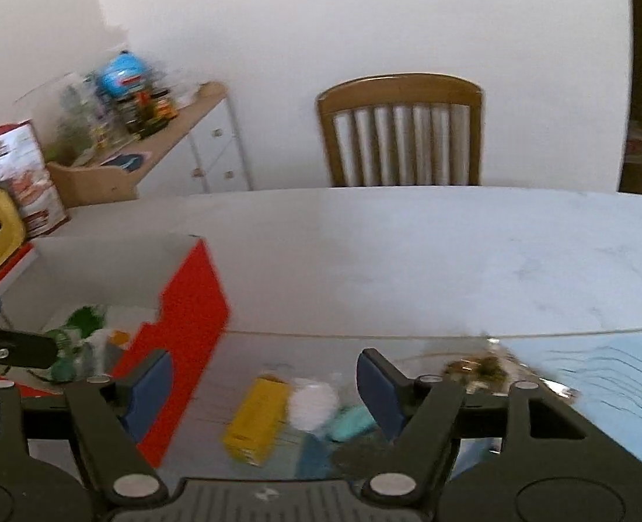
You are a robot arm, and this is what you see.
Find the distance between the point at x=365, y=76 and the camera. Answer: 45.4 in
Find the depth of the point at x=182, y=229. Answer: 25.4 in
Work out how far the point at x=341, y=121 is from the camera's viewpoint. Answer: 45.7 in
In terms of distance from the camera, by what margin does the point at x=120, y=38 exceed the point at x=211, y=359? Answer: 27.4 in
